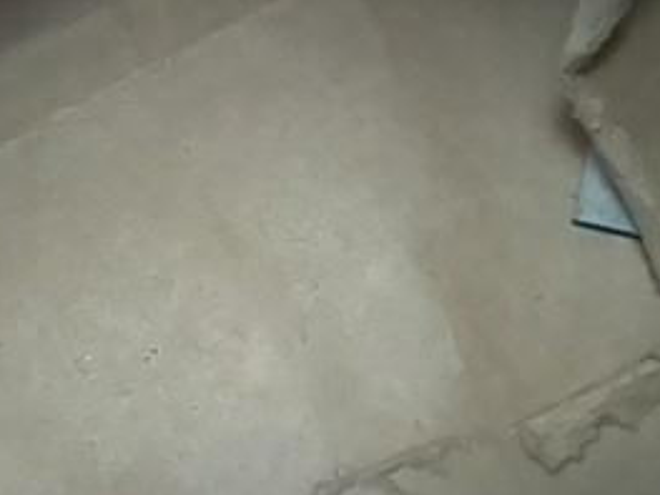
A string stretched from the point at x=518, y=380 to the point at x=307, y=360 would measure 0.026 m.
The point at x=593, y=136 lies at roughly 0.105 m from the camera.
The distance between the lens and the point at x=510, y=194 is 0.111 m.
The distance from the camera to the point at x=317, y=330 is 0.107 m.
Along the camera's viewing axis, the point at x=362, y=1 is 0.119 m out.
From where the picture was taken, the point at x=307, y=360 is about 0.106 m away.
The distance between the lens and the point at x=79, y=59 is 0.116 m.
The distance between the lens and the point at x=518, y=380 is 0.105 m.
